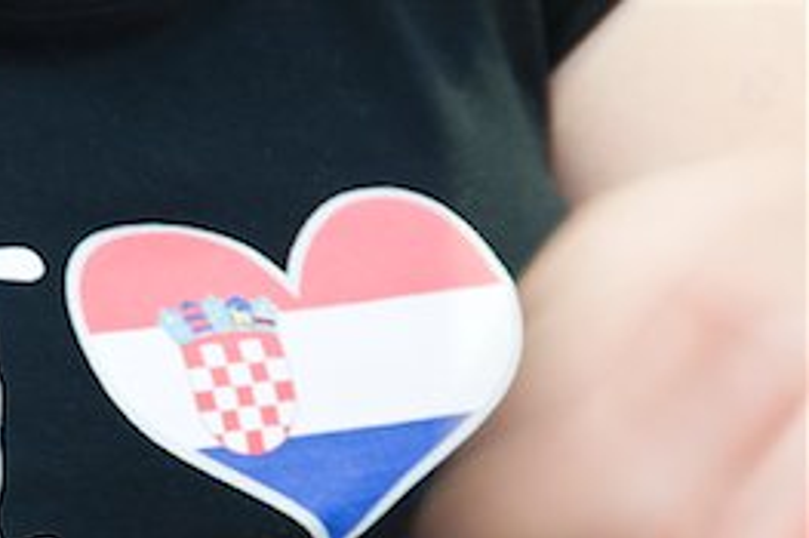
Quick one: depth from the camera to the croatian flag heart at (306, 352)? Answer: Roughly 73.5 centimetres
